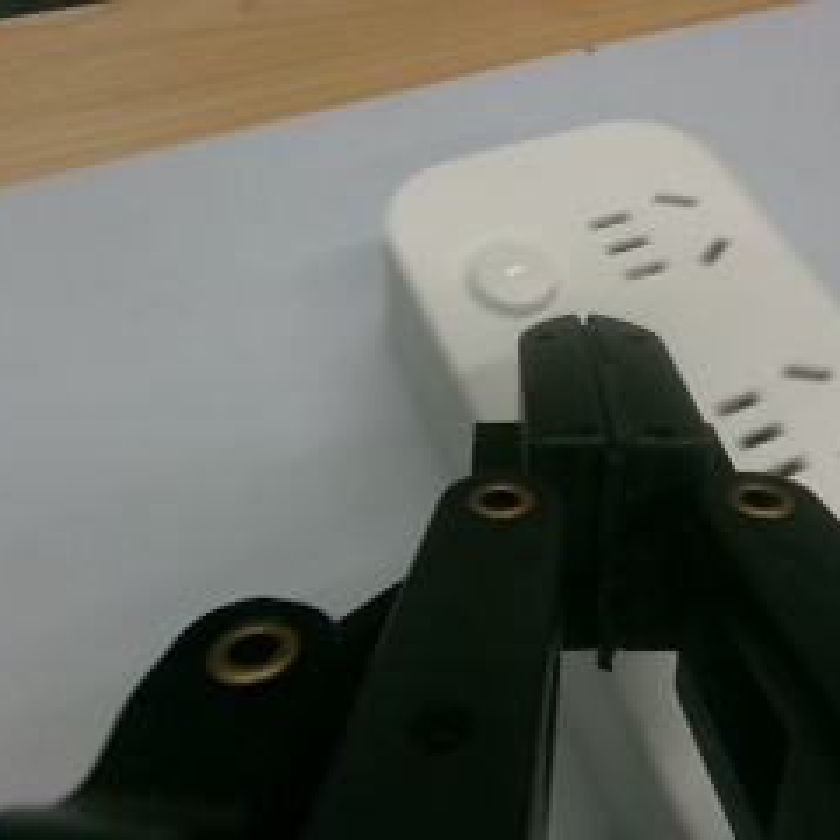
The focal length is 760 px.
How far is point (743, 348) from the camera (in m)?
0.130
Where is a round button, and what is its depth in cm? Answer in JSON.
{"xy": [509, 271], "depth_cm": 13.2}
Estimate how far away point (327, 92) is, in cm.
23.3
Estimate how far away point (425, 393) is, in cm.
14.4
